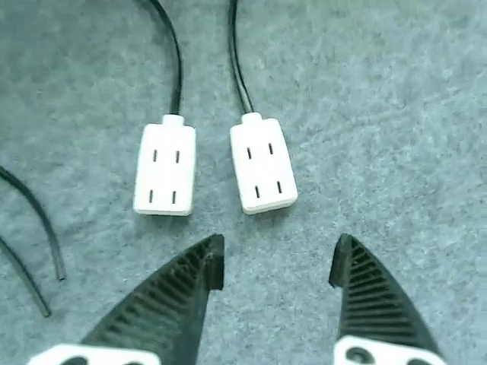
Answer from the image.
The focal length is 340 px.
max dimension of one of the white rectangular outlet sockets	5.7 centimeters
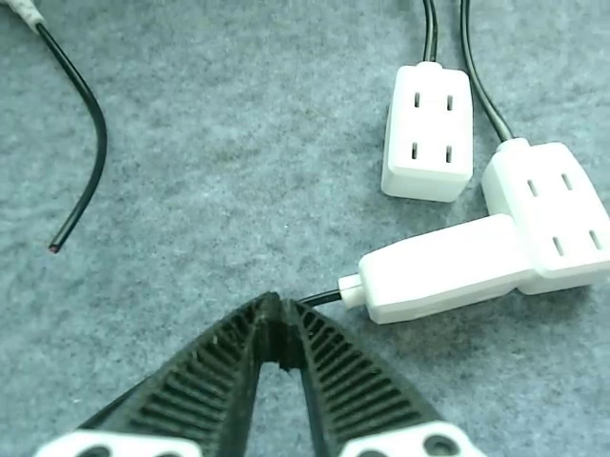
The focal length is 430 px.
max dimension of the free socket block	5.4 centimeters
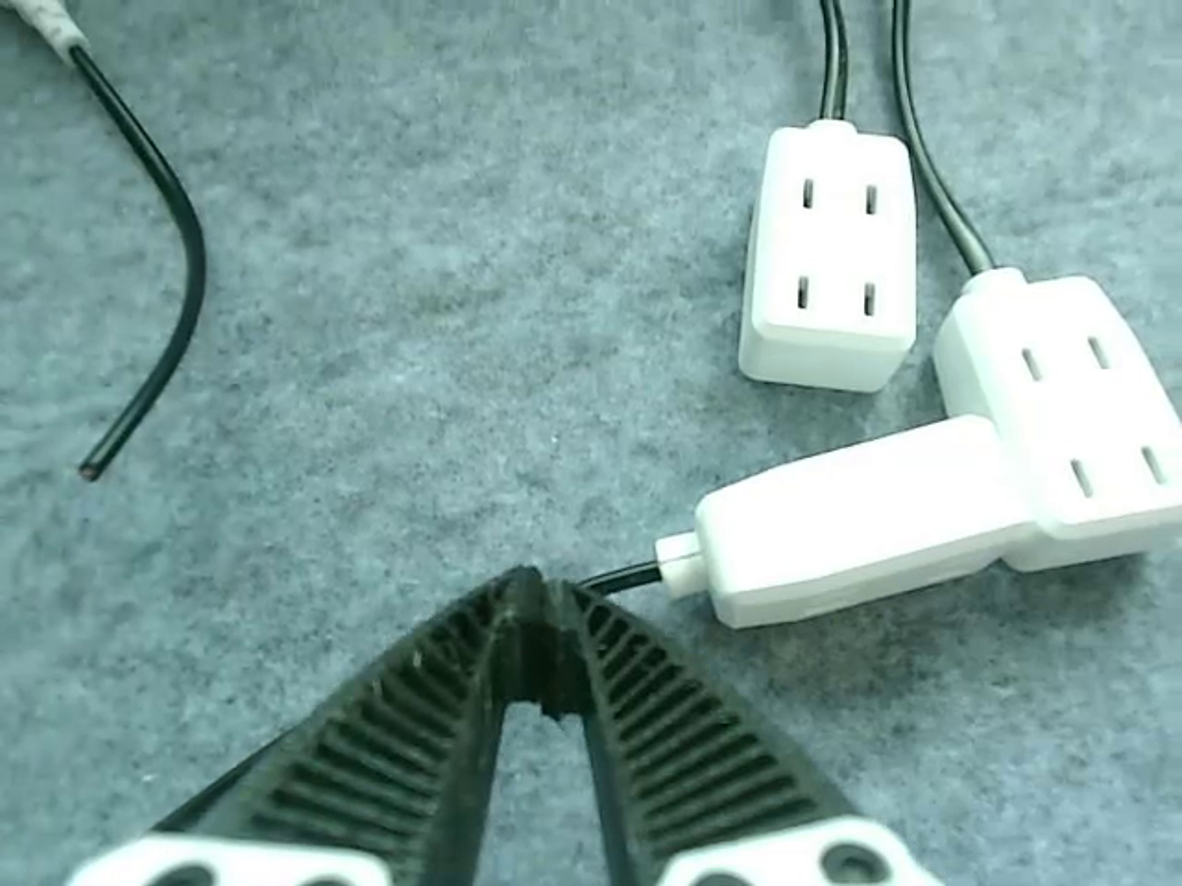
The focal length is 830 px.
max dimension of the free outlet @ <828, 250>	5.4 centimeters
